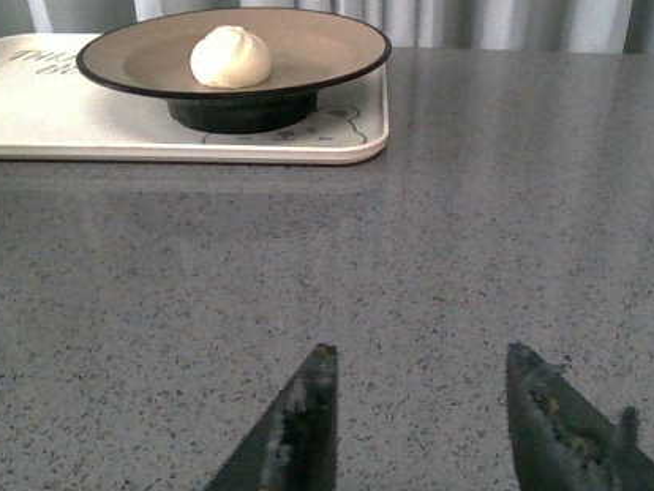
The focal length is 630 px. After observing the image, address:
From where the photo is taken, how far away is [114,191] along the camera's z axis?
380 millimetres

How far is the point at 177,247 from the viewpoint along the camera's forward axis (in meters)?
0.33

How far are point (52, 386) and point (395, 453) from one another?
5.22 inches

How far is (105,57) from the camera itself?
0.46m

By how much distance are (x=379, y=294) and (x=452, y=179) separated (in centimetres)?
12.9

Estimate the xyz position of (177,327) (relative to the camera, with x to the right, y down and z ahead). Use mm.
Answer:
(-63, 35, 273)

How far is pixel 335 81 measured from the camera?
1.283 feet

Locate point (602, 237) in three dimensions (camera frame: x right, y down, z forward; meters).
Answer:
(0.147, -0.004, 0.327)

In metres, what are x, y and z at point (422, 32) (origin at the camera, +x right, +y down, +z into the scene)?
(0.098, -0.220, 0.635)

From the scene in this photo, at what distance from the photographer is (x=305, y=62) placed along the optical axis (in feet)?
1.62

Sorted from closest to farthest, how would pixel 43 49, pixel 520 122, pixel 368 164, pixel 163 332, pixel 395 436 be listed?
pixel 395 436 < pixel 163 332 < pixel 368 164 < pixel 520 122 < pixel 43 49

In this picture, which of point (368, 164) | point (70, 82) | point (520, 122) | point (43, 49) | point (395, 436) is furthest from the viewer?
point (43, 49)

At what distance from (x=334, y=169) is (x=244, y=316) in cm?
15.0

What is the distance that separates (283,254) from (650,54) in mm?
505

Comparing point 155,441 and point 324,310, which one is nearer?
point 155,441

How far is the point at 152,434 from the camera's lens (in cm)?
22.4

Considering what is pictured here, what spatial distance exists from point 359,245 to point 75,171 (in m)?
0.20

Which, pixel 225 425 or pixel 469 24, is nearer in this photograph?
pixel 225 425

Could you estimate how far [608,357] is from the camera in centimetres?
25.1

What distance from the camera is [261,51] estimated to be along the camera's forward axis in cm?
44.7

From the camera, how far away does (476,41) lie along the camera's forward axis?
0.65 m

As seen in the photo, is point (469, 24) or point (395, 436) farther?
point (469, 24)

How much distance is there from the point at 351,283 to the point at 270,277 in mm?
39
